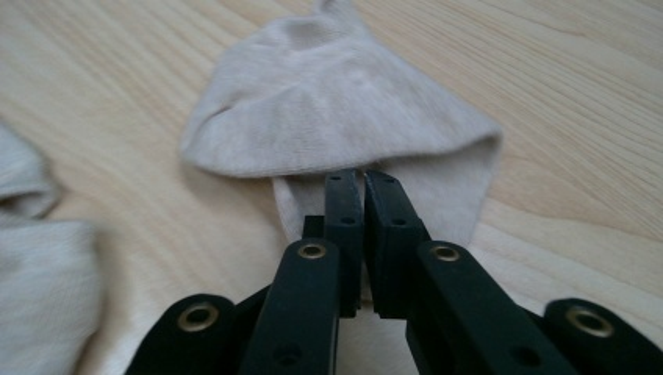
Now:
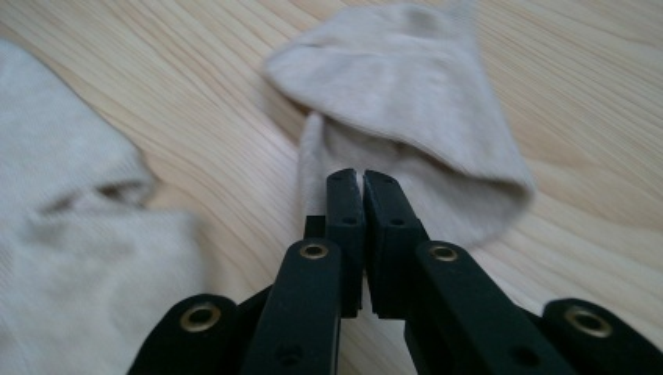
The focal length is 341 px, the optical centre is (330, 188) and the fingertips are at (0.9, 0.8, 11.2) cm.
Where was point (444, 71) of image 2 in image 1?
[359, 67]
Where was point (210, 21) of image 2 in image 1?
[132, 23]
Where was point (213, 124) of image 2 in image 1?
[130, 129]
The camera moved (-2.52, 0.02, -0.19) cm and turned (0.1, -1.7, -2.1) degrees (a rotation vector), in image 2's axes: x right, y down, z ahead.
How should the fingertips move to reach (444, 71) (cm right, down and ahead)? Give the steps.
In image 1: (359, 67)
Lens distortion: small
With the camera's turn undone = (359, 67) rotated by (-0.1, 1.7, 2.1) degrees = (374, 69)
Shift in x = 374 - 444 = -70 px
Pixels from centre = 374 - 330 = 44 px
Depth = (focal length * move right - pixels from centre * move ahead) / shift = (341 * (-2.52) - 44 * (-0.19)) / (-70) = (-859.32 - (-8.36)) / (-70) = -850.96 / (-70) = 12.2 cm
Right of the camera = (x - centre x) * depth / focal length = (444 - 330) * 12.2 / 341 = 4.1 cm
Down from the camera = (y - centre y) * depth / focal length = (71 - 188) * 12.2 / 341 = -4.2 cm
From the fingertips = (right, down, depth) - fingertips = (4.1, -4.2, 12.2) - (0.9, 0.8, 11.2) = (3.2, -5.0, 1.0) cm
Between the fingers? no
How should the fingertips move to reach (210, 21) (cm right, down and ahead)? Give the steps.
In image 1: (132, 23)
Lens distortion: small
With the camera's turn undone = (132, 23) rotated by (-0.1, 1.7, 2.1) degrees = (151, 20)
Shift in x = 151 - 210 = -59 px
Pixels from centre = 151 - 330 = -179 px
Depth = (focal length * move right - pixels from centre * move ahead) / shift = (341 * (-2.52) - (-179) * (-0.19)) / (-59) = (-859.32 - 34.01) / (-59) = -893.33 / (-59) = 15.1 cm
Right of the camera = (x - centre x) * depth / focal length = (210 - 330) * 15.1 / 341 = -5.3 cm
Down from the camera = (y - centre y) * depth / focal length = (21 - 188) * 15.1 / 341 = -7.4 cm
From the fingertips = (right, down, depth) - fingertips = (-5.3, -7.4, 15.1) - (0.9, 0.8, 11.2) = (-6.2, -8.2, 3.9) cm
Between the fingers? no
